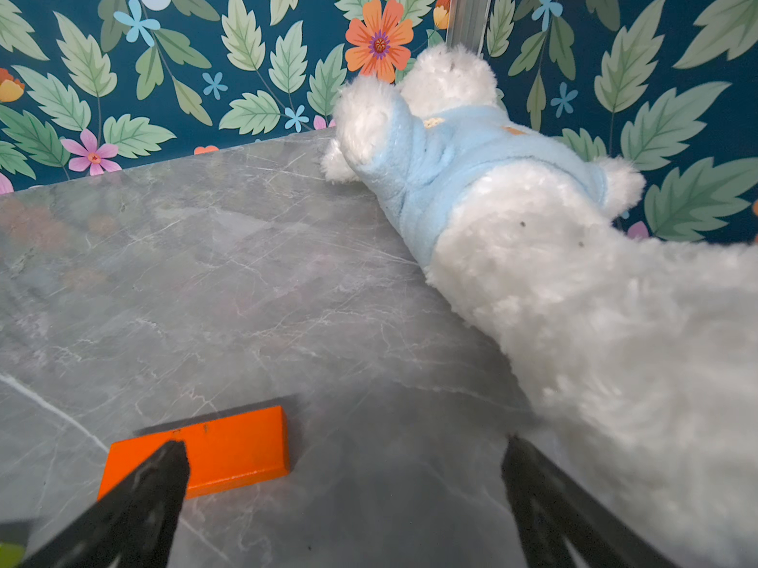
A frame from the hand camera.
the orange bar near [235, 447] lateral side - Left.
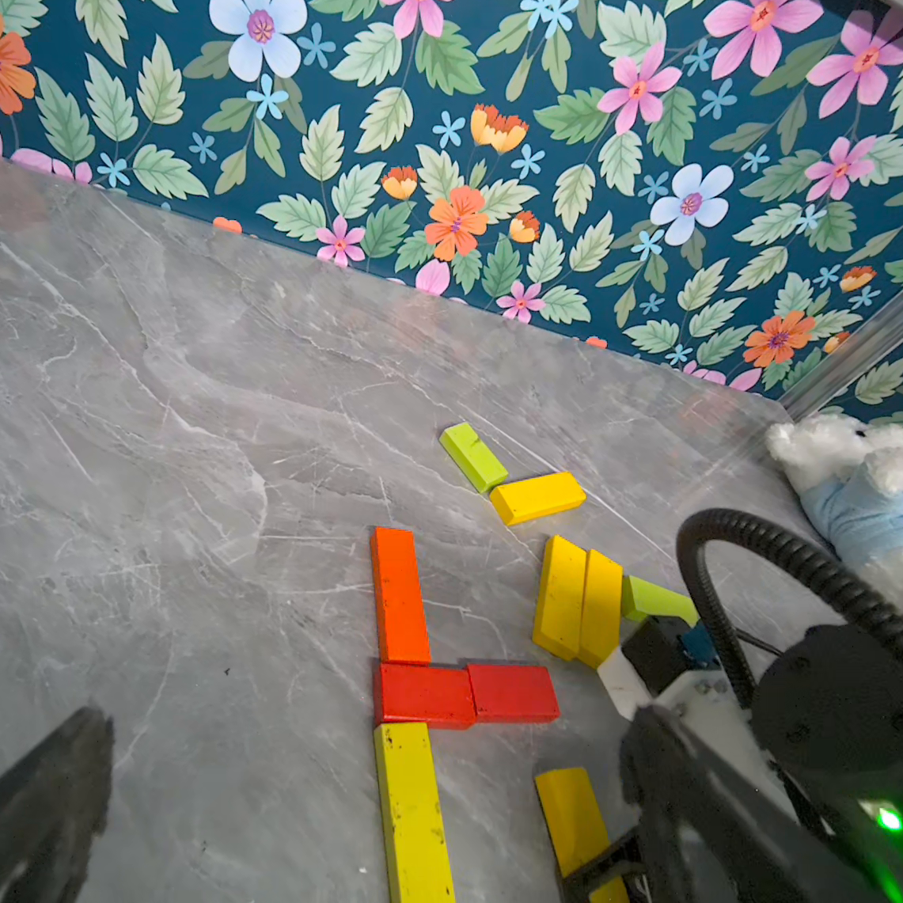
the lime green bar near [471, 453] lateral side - Right.
